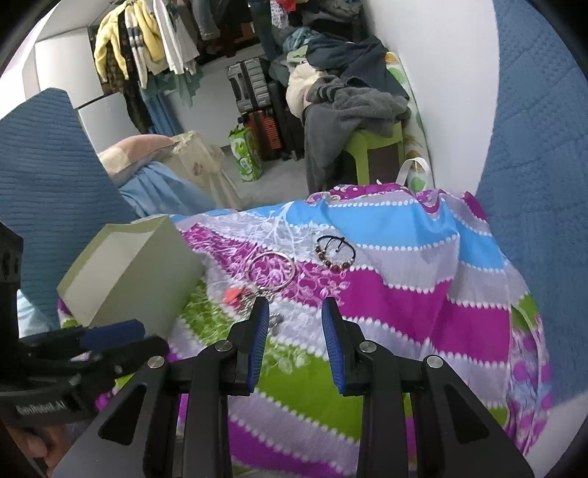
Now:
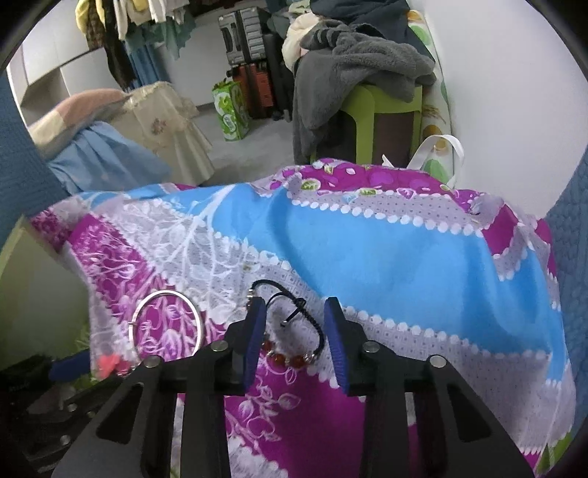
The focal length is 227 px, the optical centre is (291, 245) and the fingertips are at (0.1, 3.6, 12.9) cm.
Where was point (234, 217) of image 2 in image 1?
[300, 215]
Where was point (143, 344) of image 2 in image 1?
[257, 279]
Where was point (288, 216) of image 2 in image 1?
[329, 211]
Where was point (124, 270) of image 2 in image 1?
[228, 251]
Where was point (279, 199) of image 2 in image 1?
[323, 204]
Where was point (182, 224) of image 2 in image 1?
[268, 221]
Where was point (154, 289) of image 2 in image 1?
[258, 253]
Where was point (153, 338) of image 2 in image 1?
[263, 274]
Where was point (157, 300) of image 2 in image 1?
[262, 258]
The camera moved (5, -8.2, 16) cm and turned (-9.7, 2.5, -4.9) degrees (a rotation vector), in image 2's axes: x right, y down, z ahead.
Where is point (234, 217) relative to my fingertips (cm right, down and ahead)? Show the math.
In image 1: (300, 215)
Lens distortion: small
With the camera's turn undone = (300, 215) rotated by (9.7, -2.5, 4.9) degrees = (295, 175)
Parallax in x = 295 − 234 = 61 px
Pixels from centre = 295 − 291 = 4 px
Depth = (focal length × move right − pixels from centre × move ahead) ÷ parallax = (227 × 5 − 4 × 16) ÷ 61 = (1135 − 64) ÷ 61 = 1071 ÷ 61 = 17.6 cm
Right of the camera ≈ -4.6 cm
Down from the camera ≈ -2.2 cm
From the fingertips = (right, down, depth) − fingertips = (-4.6, -2.2, 17.6) − (0.1, 3.6, 12.9) = (-4.7, -5.8, 4.7) cm
Would the fingertips close on that exact spot? no
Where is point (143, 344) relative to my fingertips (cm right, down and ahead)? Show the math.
In image 1: (257, 279)
Lens distortion: too large to triangulate
Estimated depth ≈ 12.9 cm
Right of the camera ≈ -11.0 cm
Down from the camera ≈ 7.3 cm
From the fingertips = (right, down, depth) − fingertips = (-11.0, 7.3, 12.9) − (0.1, 3.6, 12.9) = (-11.1, 3.7, 0.0) cm
Would the fingertips close on that exact spot? no
